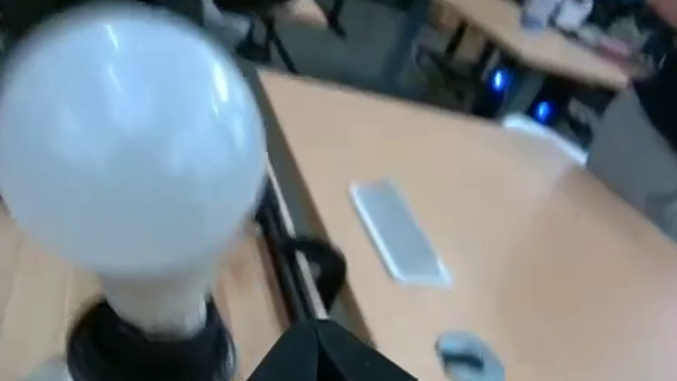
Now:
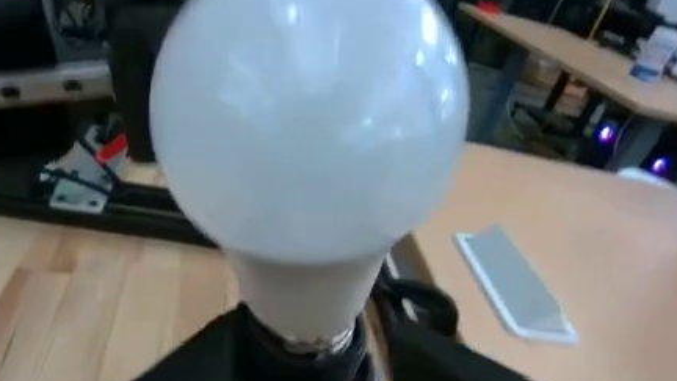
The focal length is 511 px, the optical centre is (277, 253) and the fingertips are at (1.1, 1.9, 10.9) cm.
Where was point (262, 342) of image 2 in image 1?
[123, 330]
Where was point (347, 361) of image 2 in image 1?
[202, 335]
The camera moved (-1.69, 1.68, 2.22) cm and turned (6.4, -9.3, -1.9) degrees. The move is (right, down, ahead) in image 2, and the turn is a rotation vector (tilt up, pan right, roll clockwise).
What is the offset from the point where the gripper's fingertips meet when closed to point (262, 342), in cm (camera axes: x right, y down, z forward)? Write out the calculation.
Same point in image 1: (123, 330)
Lens distortion: small
Without the rotation = (123, 330) rotated by (-6.4, 9.3, 1.9) degrees = (204, 382)
Shift in x = 204 - 262 = -58 px
Pixels from centre = 204 - 277 = -73 px
Depth = (focal length * move right - pixels from centre * move ahead) / shift = (511 * (-1.69) - (-73) * 2.22) / (-58) = (-863.59 - (-162.06)) / (-58) = -701.53 / (-58) = 12.1 cm
Right of the camera = (x - centre x) * depth / focal length = (262 - 277) * 12.1 / 511 = -0.4 cm
Down from the camera = (y - centre y) * depth / focal length = (342 - 253) * 12.1 / 511 = 2.1 cm
From the fingertips = (right, down, depth) - fingertips = (-0.4, 2.1, 12.1) - (1.1, 1.9, 10.9) = (-1.5, 0.2, 1.2) cm
Is that point where the fingertips would close? maybe
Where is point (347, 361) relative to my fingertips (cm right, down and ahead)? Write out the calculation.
Same point in image 1: (202, 335)
Lens distortion: small
Without the rotation = (202, 335) rotated by (-6.4, 9.3, 1.9) degrees = (281, 393)
Shift in x = 281 - 347 = -66 px
Pixels from centre = 281 - 277 = 4 px
Depth = (focal length * move right - pixels from centre * move ahead) / shift = (511 * (-1.69) - 4 * 2.22) / (-66) = (-863.59 - 8.88) / (-66) = -872.47 / (-66) = 13.2 cm
Right of the camera = (x - centre x) * depth / focal length = (347 - 277) * 13.2 / 511 = 1.8 cm
Down from the camera = (y - centre y) * depth / focal length = (361 - 253) * 13.2 / 511 = 2.8 cm
From the fingertips = (right, down, depth) - fingertips = (1.8, 2.8, 13.2) - (1.1, 1.9, 10.9) = (0.7, 0.9, 2.3) cm
Is that point where the fingertips would close? no
